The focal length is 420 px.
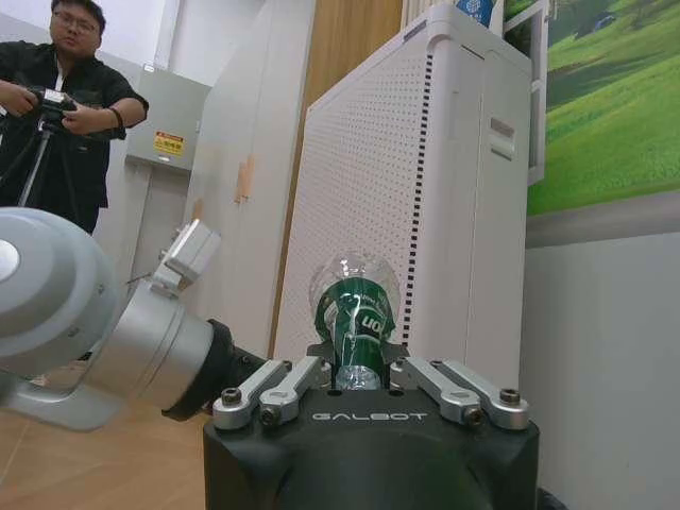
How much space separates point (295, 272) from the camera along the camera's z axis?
109.9 cm

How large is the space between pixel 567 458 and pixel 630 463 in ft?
0.407

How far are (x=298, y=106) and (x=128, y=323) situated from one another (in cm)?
114.4

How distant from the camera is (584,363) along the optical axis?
904mm

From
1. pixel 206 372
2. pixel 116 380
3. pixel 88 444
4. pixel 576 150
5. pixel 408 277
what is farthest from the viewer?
pixel 88 444

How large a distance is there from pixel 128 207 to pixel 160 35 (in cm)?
133.2

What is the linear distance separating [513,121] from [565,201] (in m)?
0.281

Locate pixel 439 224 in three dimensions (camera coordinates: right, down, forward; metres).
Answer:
(0.183, -0.057, 0.722)

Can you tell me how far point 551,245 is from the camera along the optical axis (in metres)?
1.017

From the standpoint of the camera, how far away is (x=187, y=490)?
1.015 m

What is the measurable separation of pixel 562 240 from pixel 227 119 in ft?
5.283

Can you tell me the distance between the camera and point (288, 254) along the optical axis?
1160 millimetres

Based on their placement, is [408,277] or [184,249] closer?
[184,249]

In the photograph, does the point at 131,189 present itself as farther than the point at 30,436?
Yes

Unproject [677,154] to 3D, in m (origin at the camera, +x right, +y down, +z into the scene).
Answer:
(0.686, -0.206, 0.823)

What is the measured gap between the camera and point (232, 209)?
1.659m

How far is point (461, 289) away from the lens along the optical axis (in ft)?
2.421

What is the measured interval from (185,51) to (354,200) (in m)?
2.967

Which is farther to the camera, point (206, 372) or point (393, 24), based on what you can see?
point (393, 24)

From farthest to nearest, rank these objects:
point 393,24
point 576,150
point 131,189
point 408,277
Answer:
point 131,189
point 393,24
point 576,150
point 408,277

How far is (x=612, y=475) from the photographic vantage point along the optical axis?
0.822 metres

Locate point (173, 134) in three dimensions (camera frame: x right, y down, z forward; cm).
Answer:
(-115.8, -89.3, 299.6)

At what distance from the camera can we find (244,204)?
1533mm
